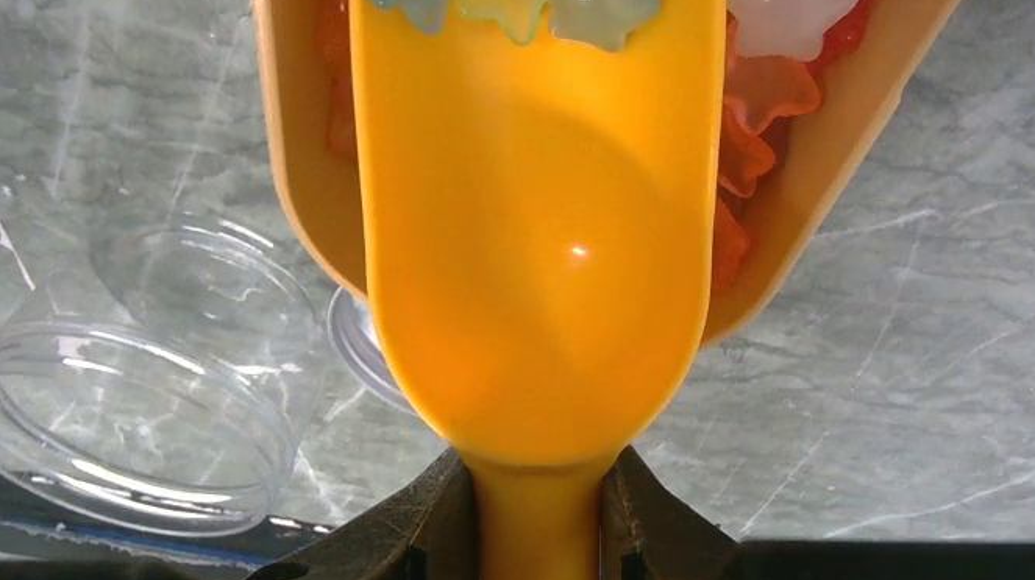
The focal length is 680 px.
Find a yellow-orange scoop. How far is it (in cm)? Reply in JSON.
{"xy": [539, 144], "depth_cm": 10.5}
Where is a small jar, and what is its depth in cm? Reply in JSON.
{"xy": [135, 393], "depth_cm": 27.1}
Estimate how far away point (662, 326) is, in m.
0.114
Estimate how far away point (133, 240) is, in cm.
20.5
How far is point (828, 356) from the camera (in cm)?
21.9
